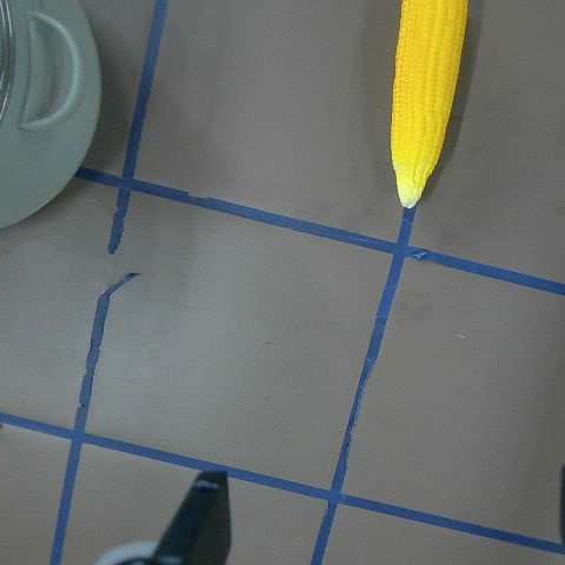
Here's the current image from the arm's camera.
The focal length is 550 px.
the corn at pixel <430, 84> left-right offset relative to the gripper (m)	right: 0.046
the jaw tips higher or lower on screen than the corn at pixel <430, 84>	lower
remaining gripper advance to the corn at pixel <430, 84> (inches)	10.8
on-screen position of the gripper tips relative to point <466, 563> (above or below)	above
